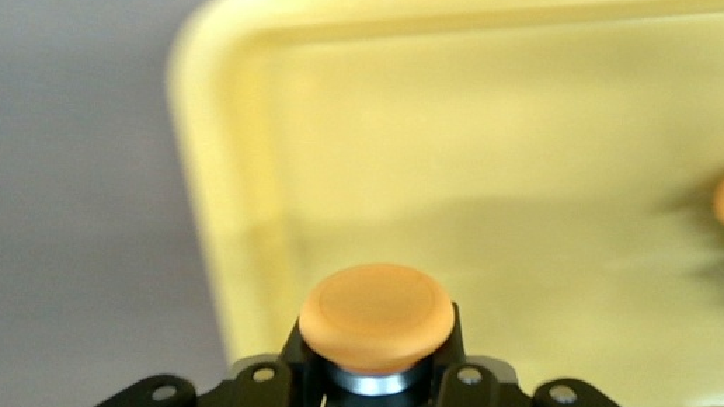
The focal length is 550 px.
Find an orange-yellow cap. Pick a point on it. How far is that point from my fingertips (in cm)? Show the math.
Where the fingertips would meet: at (384, 336), depth ≈ 16.4 cm
Orange-yellow cap: at (375, 319), depth ≈ 13.6 cm
Forward = object depth − fingertip depth = 13.6 − 16.4 = -2.8 cm
Right of the fingertips ≈ 0.0 cm
Down from the fingertips ≈ -1.4 cm
Straight-line distance = √(forward² + right² + down²) = √((-2.8)² + 0.0² + (-1.4)²) = 3.1 cm
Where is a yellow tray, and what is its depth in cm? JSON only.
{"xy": [518, 132], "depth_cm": 22.1}
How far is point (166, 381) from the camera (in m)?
0.112
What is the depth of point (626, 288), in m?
0.245
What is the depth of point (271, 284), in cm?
22.3
